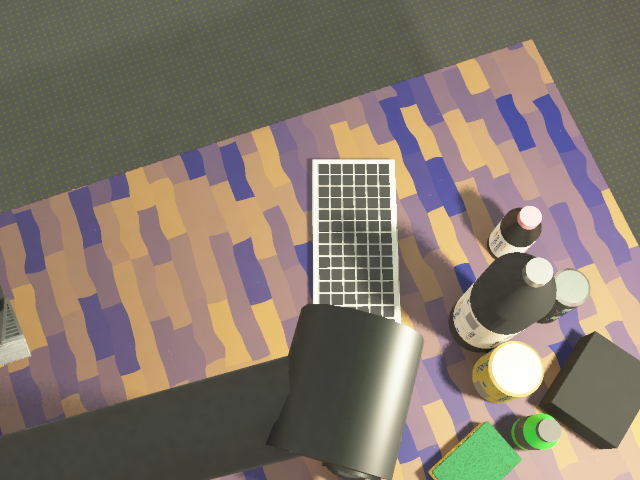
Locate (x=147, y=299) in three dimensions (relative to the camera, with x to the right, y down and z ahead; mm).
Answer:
(-260, 90, 1108)

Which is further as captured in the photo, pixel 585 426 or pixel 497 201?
pixel 497 201

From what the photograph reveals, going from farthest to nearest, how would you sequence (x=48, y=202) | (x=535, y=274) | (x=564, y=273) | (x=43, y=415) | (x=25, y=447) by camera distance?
(x=48, y=202), (x=43, y=415), (x=564, y=273), (x=535, y=274), (x=25, y=447)

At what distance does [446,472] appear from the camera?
100.4 cm

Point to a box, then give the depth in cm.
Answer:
[596, 391], 101.4 cm

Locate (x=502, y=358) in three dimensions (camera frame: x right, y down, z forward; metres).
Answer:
(0.243, 0.158, 0.979)

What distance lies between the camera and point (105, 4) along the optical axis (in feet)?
7.15

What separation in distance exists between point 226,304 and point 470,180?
0.43 metres

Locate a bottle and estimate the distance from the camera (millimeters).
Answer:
(536, 432), 969 millimeters

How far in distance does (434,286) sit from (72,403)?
0.56m

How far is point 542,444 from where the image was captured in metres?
0.97

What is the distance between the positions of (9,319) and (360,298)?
53.6 centimetres

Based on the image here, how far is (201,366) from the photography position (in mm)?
1080

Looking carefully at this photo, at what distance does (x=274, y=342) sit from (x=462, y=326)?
276mm

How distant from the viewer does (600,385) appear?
1.02m

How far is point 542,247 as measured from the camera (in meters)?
1.14

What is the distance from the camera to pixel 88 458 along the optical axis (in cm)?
42.9

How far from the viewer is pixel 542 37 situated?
2164mm
